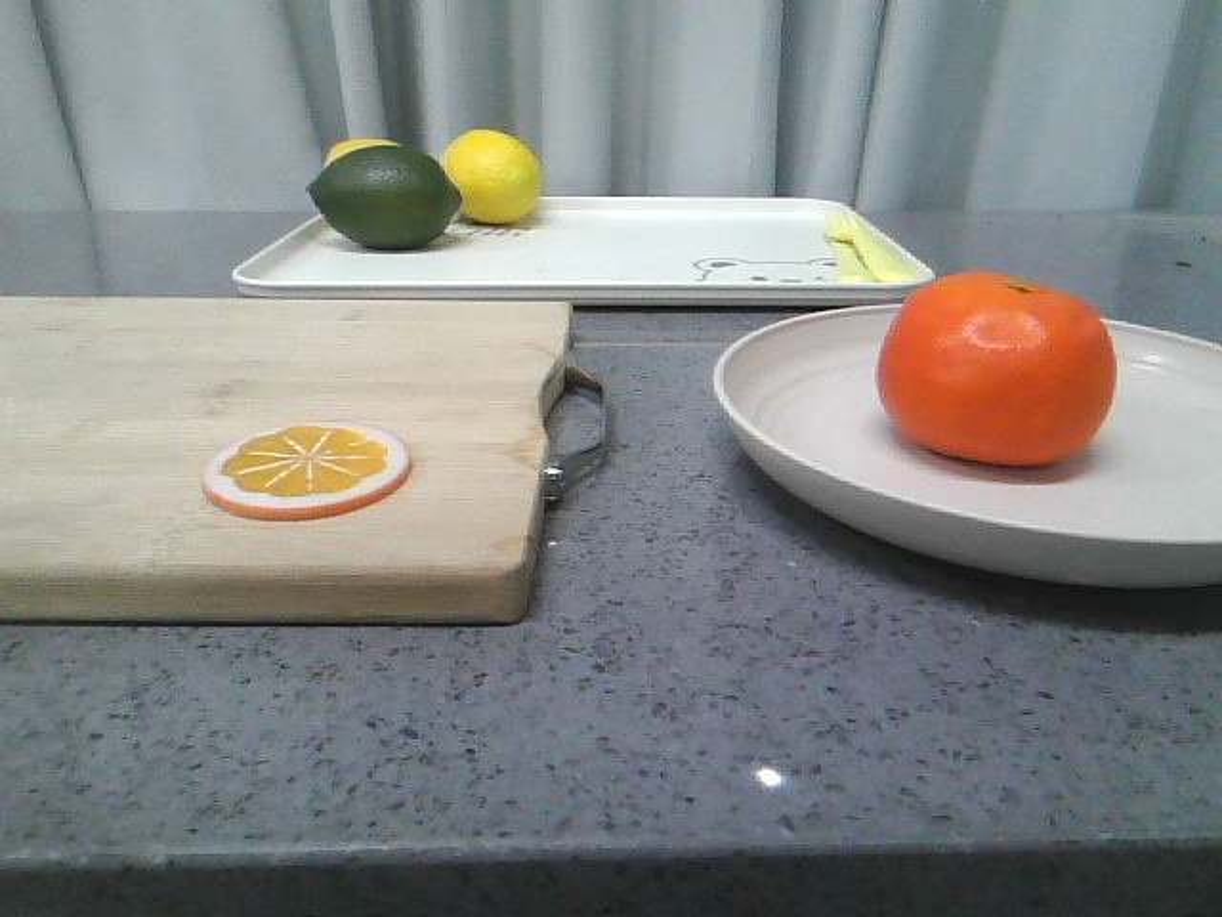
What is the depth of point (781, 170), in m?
0.787
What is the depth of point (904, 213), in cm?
76.9
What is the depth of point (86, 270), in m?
0.756
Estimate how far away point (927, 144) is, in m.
0.764
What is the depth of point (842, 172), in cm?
74.8
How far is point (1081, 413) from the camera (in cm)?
28.4
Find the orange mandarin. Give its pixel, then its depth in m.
(980, 365), 0.280 m
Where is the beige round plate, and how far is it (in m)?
(802, 396), 0.363 m
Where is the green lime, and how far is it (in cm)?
(380, 197), 57.3 cm
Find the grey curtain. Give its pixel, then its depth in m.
(107, 106), 0.738 m
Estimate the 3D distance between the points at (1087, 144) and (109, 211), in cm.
79.1
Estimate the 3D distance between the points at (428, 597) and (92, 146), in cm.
69.5
